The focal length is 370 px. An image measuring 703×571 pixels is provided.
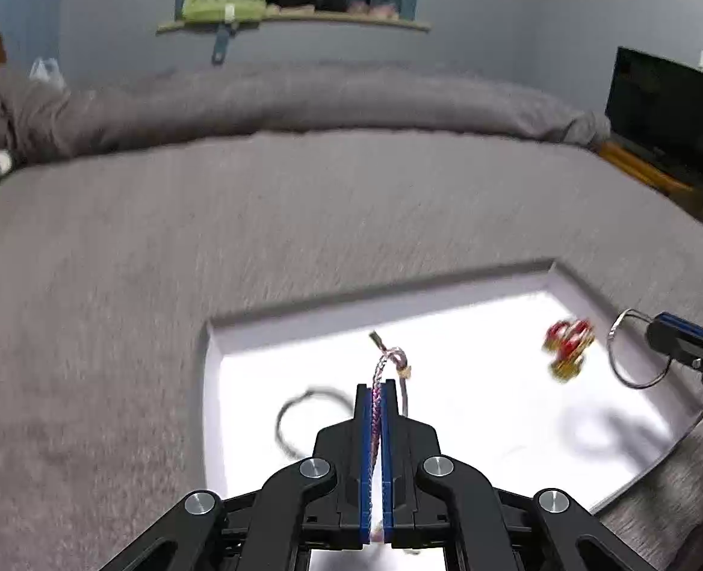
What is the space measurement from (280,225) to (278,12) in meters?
2.012

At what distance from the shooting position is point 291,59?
1879 millimetres

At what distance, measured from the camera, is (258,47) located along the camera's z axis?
1.785 metres

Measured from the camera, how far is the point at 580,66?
1.609m

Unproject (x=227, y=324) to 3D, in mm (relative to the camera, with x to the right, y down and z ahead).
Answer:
(-83, 25, 237)

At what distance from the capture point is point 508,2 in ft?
5.881

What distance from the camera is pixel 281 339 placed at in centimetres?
25.3

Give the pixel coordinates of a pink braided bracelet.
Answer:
(384, 369)

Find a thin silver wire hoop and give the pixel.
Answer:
(634, 354)

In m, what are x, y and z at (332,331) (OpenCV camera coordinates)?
(-0.014, 0.032, 0.263)

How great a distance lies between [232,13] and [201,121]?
153.1 cm

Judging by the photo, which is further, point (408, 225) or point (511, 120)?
point (511, 120)

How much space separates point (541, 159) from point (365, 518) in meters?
0.807

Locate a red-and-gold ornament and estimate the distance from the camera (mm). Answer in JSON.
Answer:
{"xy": [568, 346], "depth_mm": 232}

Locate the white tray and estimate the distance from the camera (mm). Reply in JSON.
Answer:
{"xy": [504, 279], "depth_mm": 287}

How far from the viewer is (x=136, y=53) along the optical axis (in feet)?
5.123

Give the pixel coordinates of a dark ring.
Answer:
(304,417)

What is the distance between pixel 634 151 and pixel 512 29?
1370 millimetres

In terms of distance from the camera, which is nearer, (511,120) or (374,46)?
(511,120)

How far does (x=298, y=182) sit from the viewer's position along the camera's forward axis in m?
0.503

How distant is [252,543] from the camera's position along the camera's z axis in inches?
2.15

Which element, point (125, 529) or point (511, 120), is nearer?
point (125, 529)
